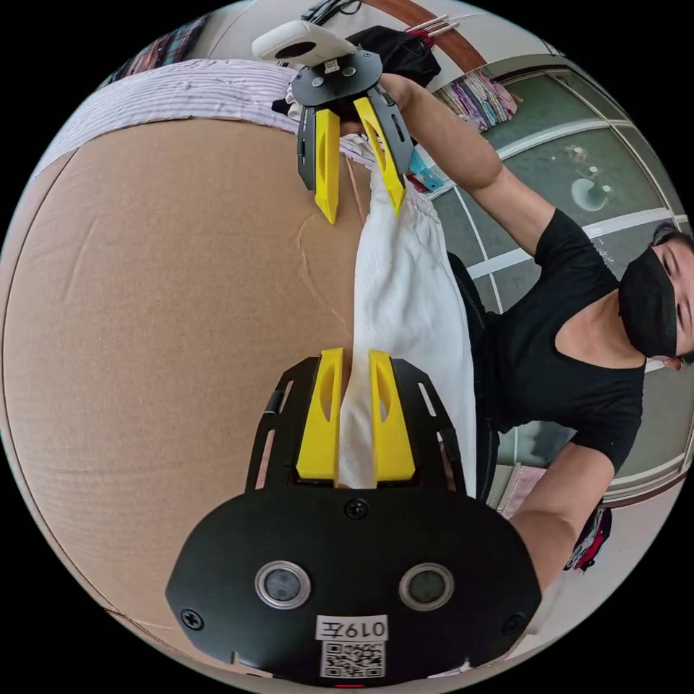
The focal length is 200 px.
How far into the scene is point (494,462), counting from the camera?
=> 66.2 centimeters
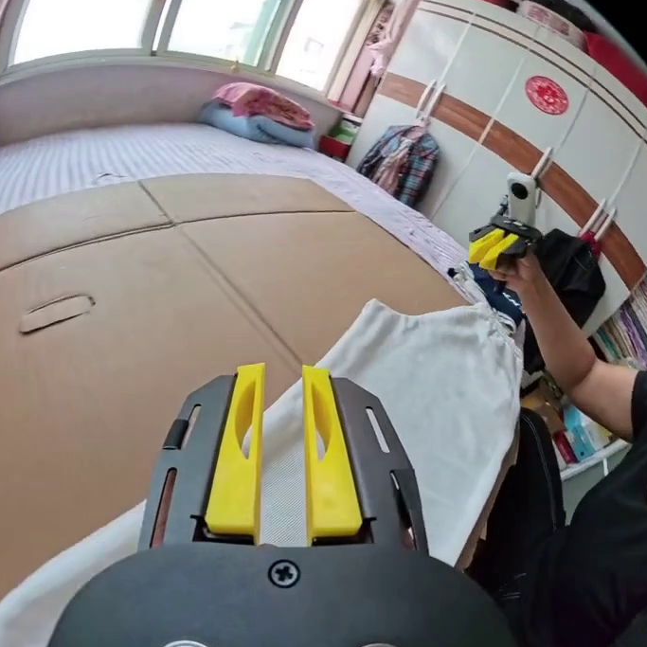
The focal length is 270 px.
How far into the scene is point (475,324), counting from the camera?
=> 81.0 centimeters
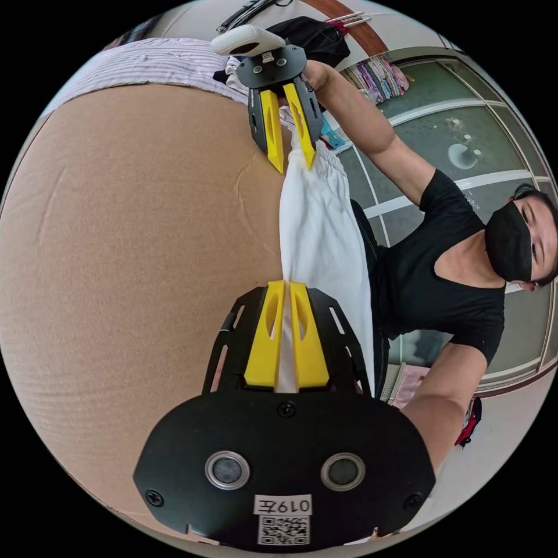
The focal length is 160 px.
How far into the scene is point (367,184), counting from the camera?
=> 158.5 centimeters
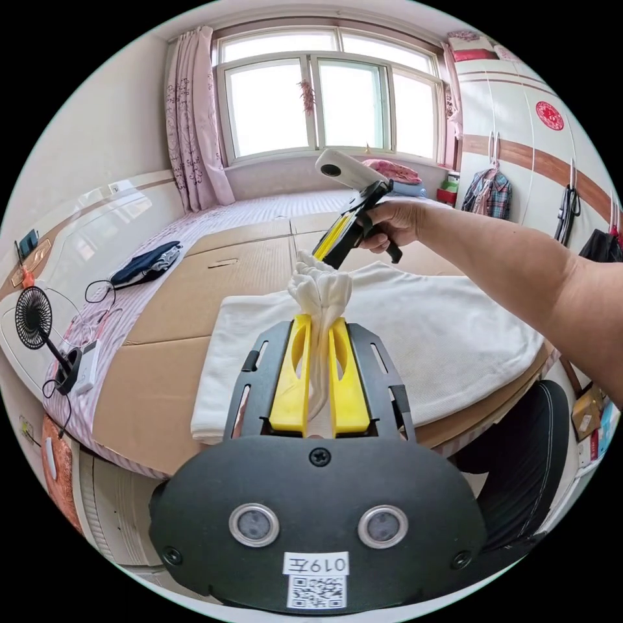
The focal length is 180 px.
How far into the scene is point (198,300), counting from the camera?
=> 55.9 centimeters
